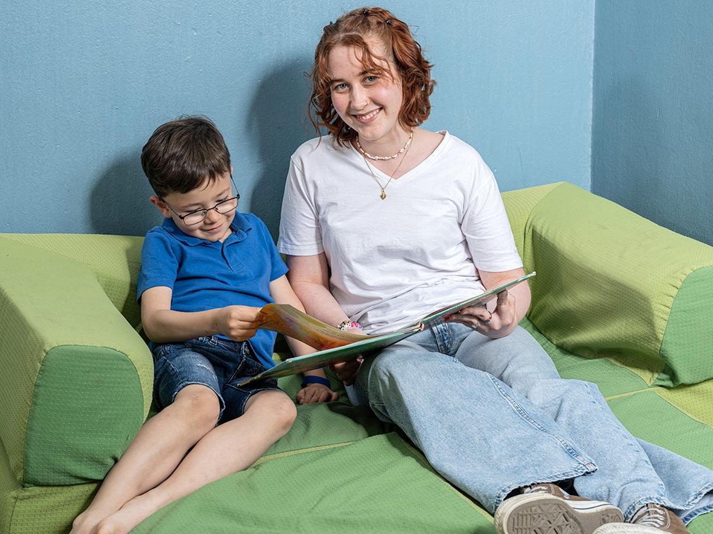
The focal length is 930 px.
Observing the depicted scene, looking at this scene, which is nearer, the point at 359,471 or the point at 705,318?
the point at 359,471

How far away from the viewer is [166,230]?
68.5 inches

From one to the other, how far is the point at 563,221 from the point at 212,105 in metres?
0.81

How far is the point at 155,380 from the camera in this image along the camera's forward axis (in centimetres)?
166

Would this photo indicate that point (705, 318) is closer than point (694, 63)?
Yes

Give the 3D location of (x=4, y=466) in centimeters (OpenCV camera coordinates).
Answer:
(-56, 32, 147)

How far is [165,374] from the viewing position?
1.63 meters

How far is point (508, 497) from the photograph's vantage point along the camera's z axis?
1342 millimetres

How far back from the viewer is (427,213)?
181 cm

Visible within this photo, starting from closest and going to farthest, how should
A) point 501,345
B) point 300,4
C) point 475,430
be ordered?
point 475,430 → point 501,345 → point 300,4

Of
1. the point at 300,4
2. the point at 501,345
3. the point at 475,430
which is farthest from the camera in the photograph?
the point at 300,4

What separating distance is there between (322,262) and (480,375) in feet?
1.63

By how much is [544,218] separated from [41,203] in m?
1.09

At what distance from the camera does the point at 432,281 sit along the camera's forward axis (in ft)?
5.96

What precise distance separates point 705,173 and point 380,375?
96 centimetres

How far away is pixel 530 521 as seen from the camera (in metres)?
1.24

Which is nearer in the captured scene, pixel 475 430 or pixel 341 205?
pixel 475 430

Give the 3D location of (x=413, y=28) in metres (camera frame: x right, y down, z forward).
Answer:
(0.13, -0.56, 2.14)

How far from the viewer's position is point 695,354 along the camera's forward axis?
5.69 ft

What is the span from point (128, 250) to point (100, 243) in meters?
0.06

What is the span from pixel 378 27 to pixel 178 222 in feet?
1.76

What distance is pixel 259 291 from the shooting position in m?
1.77

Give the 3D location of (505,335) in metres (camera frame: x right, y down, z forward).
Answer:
(0.28, 0.13, 1.73)
